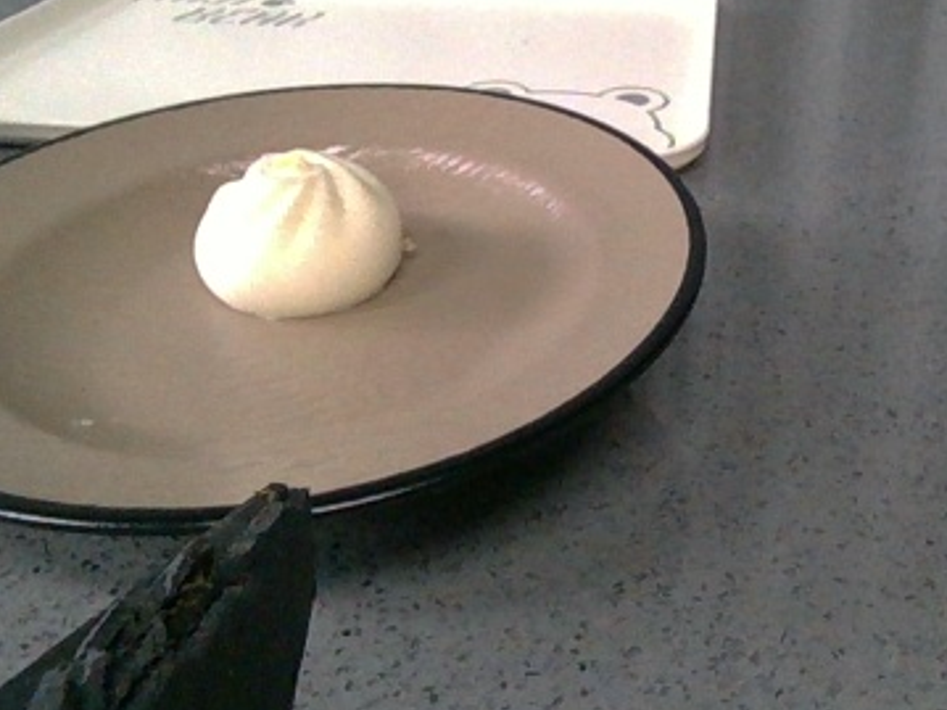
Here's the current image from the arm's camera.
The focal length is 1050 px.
### Tell me the sideways offset of the plate @ [528, 273] relative to the end effector. Report lengths in cm. Format: JSON Use signs: + is right.
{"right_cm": -3.9}

### I need the approach-axis distance from the fingertips to the plate @ [528, 273]. Report lengths in cm. Format: JSON
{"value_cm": 19.8}

